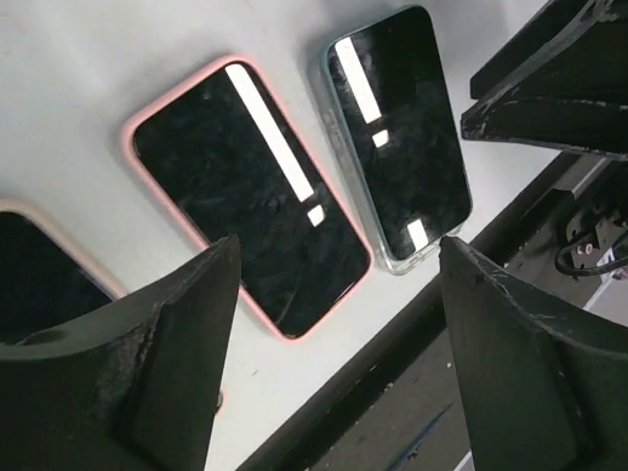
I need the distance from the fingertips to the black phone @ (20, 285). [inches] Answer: 5.3
